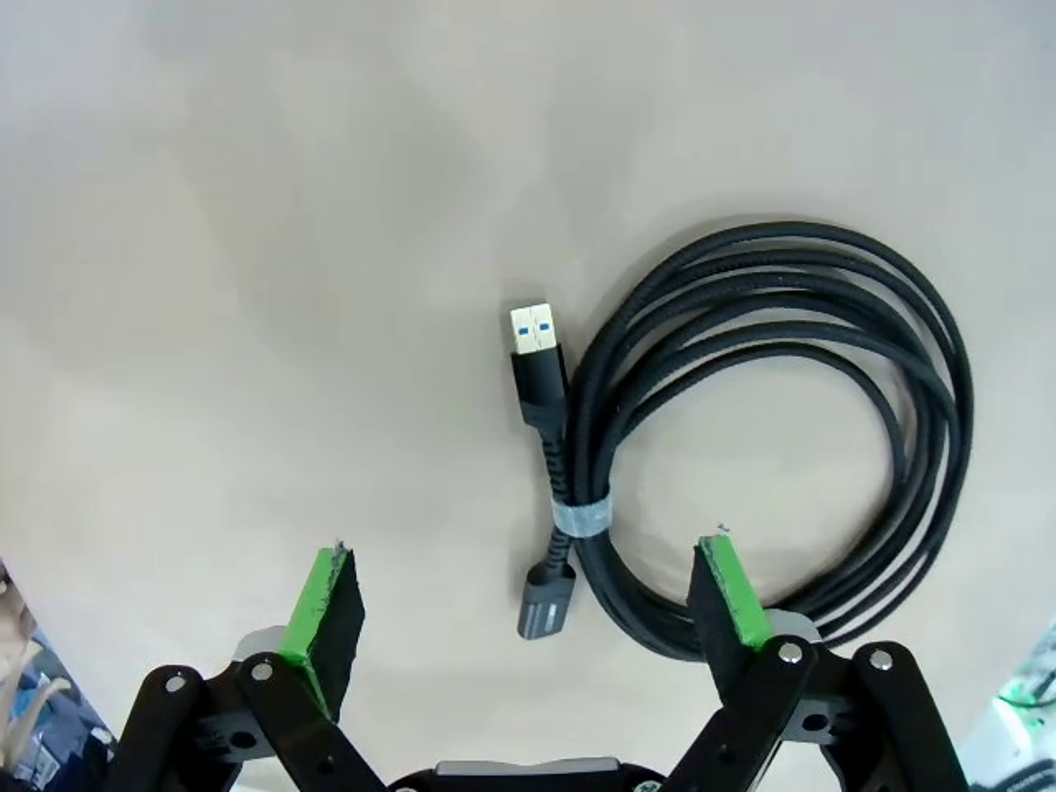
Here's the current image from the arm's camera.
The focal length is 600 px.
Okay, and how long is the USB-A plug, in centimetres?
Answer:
3.8
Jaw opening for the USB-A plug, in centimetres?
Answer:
1.4
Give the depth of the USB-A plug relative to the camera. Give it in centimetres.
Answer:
16.4
